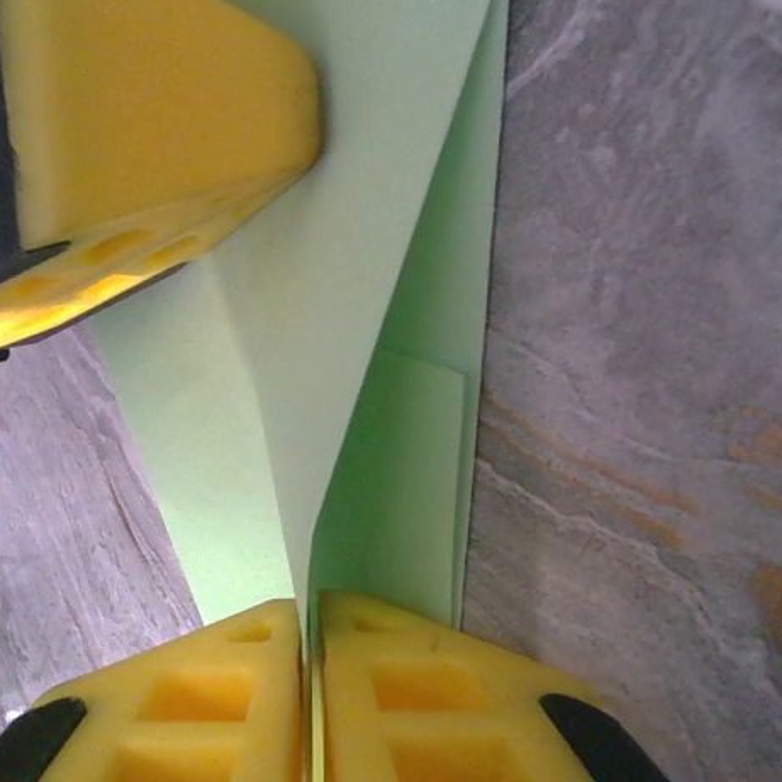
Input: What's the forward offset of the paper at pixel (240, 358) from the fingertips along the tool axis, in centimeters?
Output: Measured along the approach axis, the fingertips are short of the paper at pixel (240, 358) by 3.1 centimeters.
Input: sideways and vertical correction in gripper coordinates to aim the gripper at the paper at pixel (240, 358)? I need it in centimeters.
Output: The alignment correction needed for the paper at pixel (240, 358) in the end effector's frame is 1.2 centimeters left and 2.8 centimeters up.
